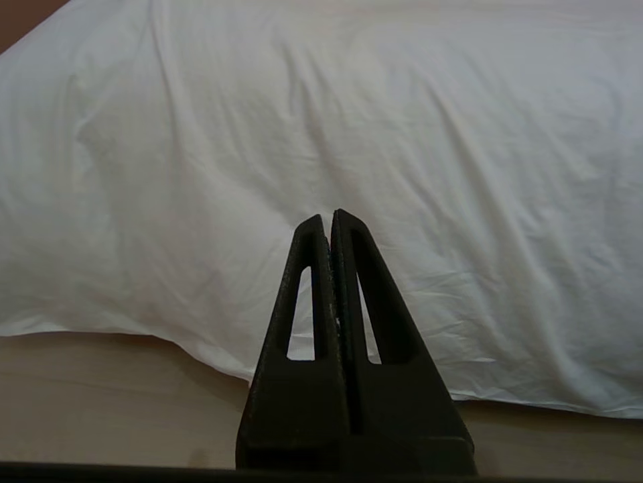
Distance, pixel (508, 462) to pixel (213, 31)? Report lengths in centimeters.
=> Close to 78.0 cm.
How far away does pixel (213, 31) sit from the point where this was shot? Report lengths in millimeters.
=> About 511 mm.
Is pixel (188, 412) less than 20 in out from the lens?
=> nope
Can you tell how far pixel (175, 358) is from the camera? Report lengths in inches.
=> 32.9 in.
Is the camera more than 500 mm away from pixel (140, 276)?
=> yep
